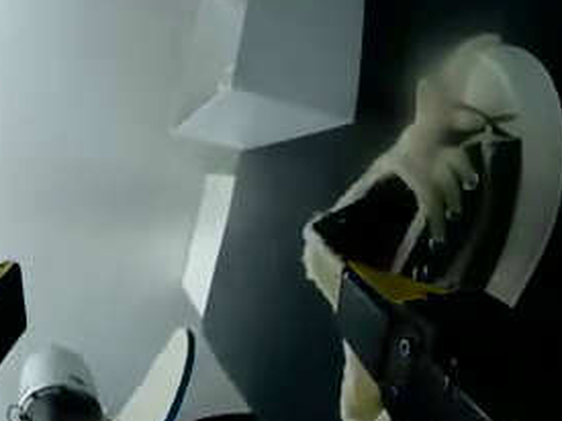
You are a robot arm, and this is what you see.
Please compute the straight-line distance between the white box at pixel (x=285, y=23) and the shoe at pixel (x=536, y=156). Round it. Approximately 12 inches.
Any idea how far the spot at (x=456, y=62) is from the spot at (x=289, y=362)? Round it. Approximately 15 inches.
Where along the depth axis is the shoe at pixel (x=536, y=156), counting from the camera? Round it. Approximately 8 inches.
